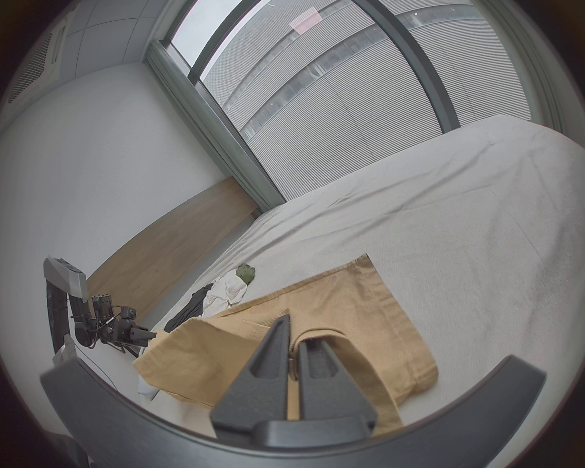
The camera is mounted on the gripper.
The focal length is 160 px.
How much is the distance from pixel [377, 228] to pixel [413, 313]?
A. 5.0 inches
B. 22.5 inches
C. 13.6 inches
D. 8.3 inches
D
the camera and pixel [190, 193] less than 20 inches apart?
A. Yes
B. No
B
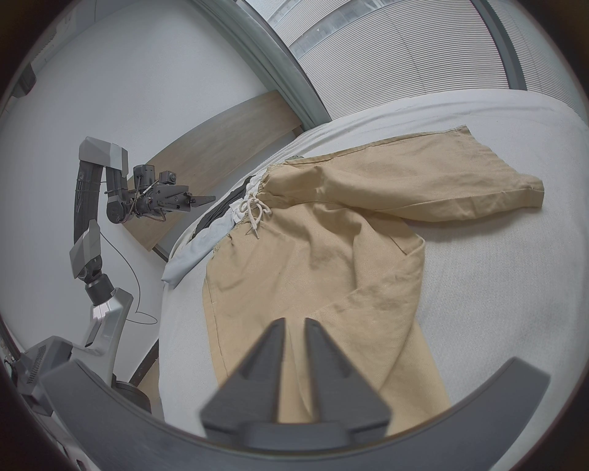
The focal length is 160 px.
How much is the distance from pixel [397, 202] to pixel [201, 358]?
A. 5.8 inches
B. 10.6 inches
B
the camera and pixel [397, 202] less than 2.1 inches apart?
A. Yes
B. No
B
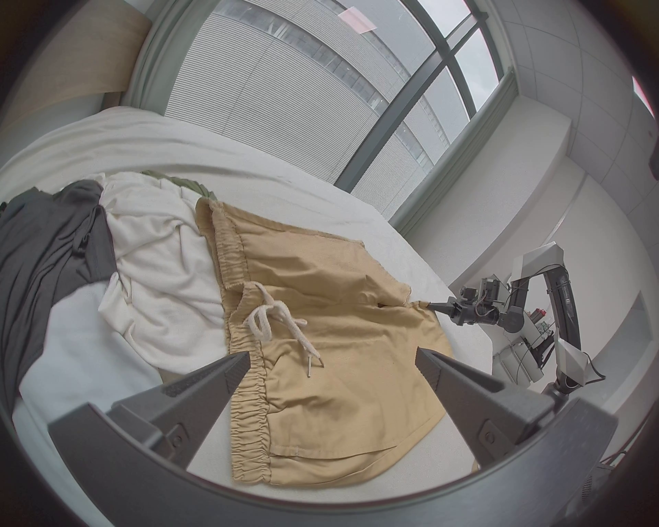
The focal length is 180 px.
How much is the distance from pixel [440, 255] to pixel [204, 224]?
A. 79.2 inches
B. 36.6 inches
A
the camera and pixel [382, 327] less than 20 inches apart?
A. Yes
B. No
A
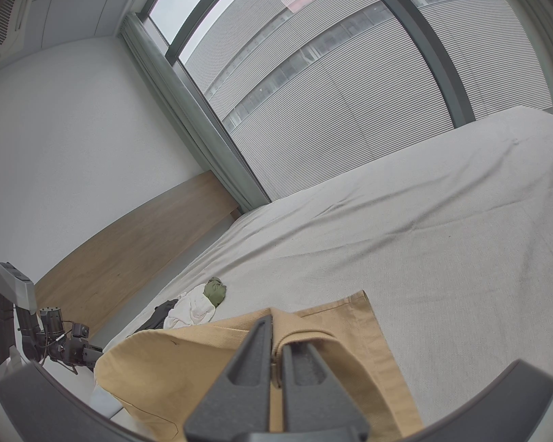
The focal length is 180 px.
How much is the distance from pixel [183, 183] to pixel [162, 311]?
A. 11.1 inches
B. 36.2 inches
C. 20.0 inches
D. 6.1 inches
B
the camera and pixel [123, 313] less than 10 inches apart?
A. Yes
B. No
B
